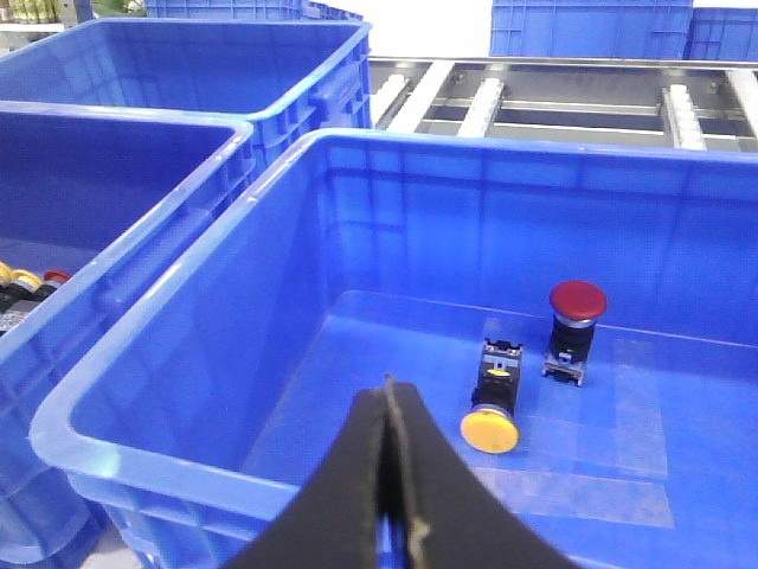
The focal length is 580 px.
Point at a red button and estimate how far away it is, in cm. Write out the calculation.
Location: (575, 299)
Opposite edges: (551, 303), (605, 297)
Apparent size = sqrt((605 - 551)**2 + (303 - 297)**2) = 54 px
Physical size ~ 3.8 cm
Distance = focal length * physical size / apparent size = 580 * 3.8 / 54 = 40.8 cm
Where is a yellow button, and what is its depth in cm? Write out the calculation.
Location: (488, 429)
Opposite edges: (462, 422), (517, 440)
Apparent size = sqrt((517 - 462)**2 + (440 - 422)**2) = 58 px
Physical size ~ 3.8 cm
Distance = focal length * physical size / apparent size = 580 * 3.8 / 58 = 38.0 cm
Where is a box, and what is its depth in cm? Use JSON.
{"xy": [383, 251], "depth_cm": 51.3}
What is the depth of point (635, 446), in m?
0.405
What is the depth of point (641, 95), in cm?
100.6
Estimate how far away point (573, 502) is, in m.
0.379
